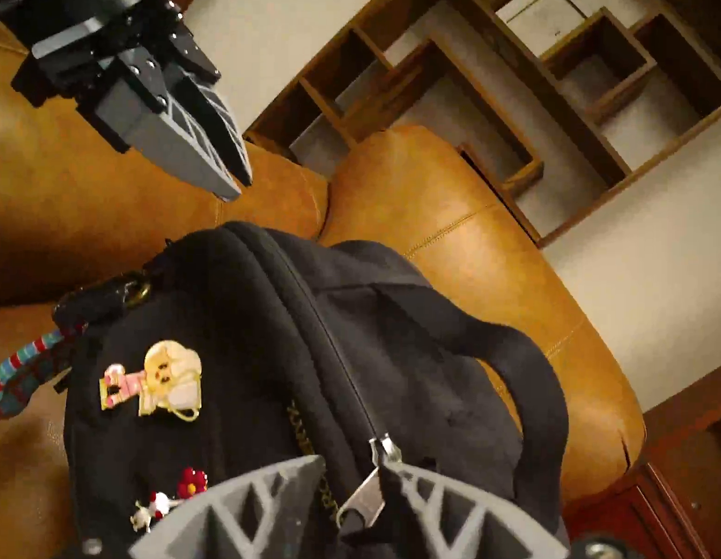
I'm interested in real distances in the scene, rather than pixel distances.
Between pixel (34, 155) and pixel (10, 521), the distance is 0.32 m.
The depth of pixel (282, 121) is 1.98 m.
The depth at pixel (97, 189) is 0.44 m.
